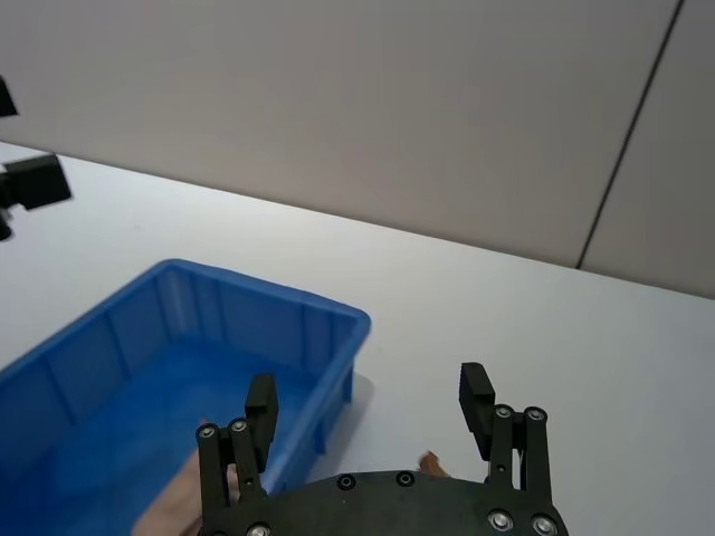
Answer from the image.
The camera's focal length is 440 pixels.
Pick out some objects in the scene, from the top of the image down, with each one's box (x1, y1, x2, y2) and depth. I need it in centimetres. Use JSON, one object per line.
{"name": "blue plastic bin", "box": [0, 260, 370, 536], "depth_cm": 29.9}
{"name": "beige object", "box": [132, 450, 238, 536], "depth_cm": 22.4}
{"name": "small brown object", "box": [419, 451, 449, 477], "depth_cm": 21.9}

